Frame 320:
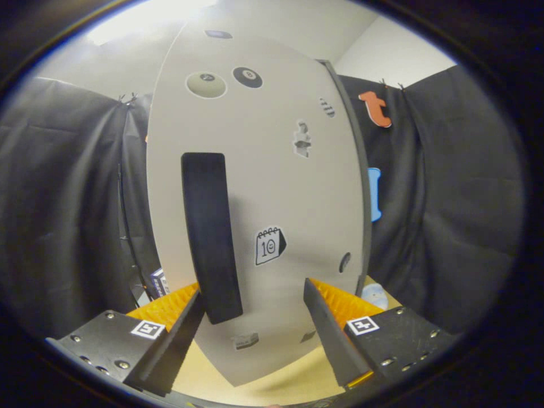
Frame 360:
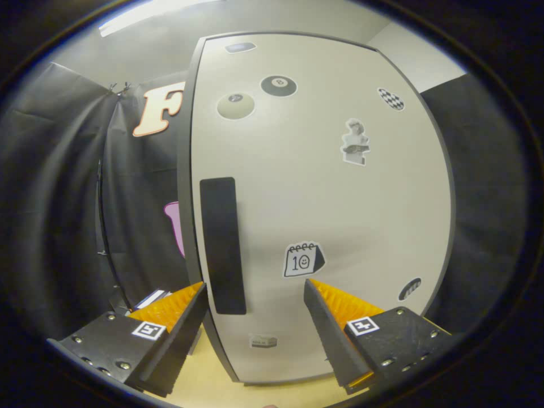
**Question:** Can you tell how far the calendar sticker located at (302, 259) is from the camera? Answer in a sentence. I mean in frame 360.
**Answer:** The calendar sticker located at (302, 259) sits about 6.9 inches away.

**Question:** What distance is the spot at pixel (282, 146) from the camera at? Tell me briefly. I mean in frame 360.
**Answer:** 7.0 inches.

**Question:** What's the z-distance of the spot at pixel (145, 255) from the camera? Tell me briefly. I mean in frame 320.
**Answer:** Around 30.3 inches.

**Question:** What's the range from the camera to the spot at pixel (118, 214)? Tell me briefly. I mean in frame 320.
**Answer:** 28.1 inches.

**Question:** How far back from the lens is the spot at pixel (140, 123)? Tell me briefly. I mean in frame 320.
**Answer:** Close to 29.0 inches.

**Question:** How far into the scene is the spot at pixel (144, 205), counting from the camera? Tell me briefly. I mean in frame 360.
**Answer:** Close to 23.7 inches.

